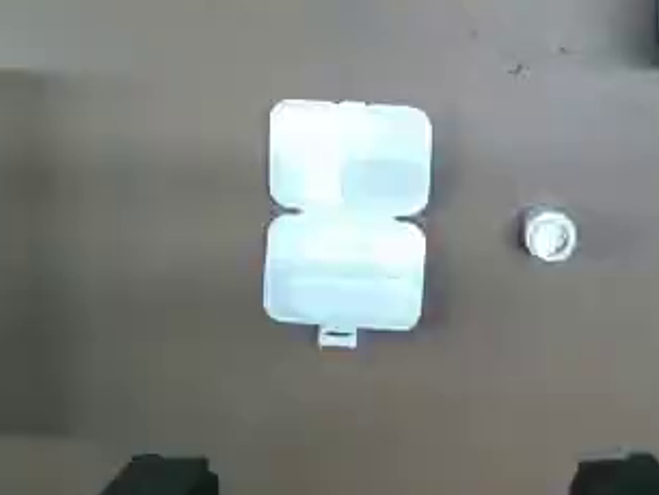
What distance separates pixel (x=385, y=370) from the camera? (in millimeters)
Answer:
612 mm.
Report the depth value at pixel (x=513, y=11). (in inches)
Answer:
21.7 in.
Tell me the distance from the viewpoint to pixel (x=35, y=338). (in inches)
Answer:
25.6 in.
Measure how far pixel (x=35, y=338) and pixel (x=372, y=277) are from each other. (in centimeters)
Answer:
25.6 cm.
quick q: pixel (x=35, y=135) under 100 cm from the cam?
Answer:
Yes.
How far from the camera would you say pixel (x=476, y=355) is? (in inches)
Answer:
23.6 in.
